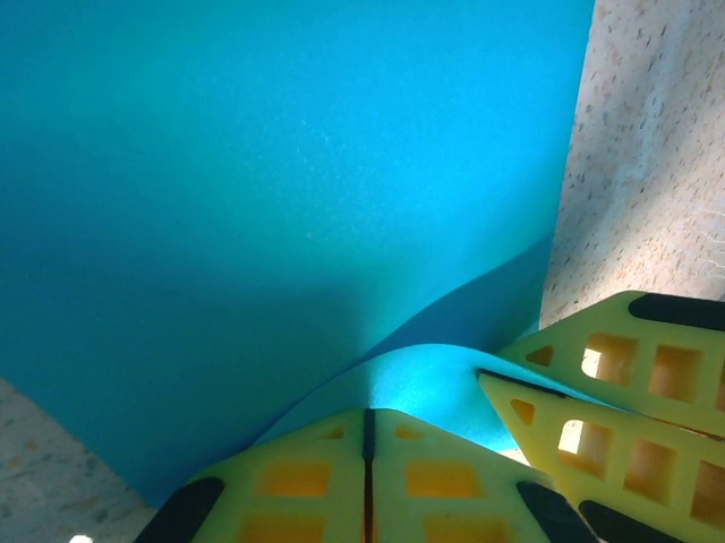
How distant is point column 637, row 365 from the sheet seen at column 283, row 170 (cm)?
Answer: 8.3
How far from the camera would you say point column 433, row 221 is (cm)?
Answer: 8.0
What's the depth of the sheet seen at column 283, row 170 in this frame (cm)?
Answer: 5.7
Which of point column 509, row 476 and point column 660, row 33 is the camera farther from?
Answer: point column 660, row 33
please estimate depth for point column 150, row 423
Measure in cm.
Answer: 6.1
